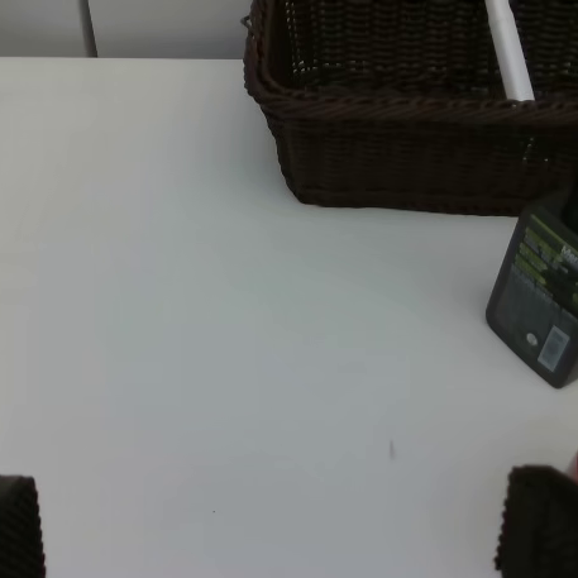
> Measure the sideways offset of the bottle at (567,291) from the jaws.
It comes to 165 millimeters right.
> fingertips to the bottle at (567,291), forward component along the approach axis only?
About 277 millimeters along the axis.
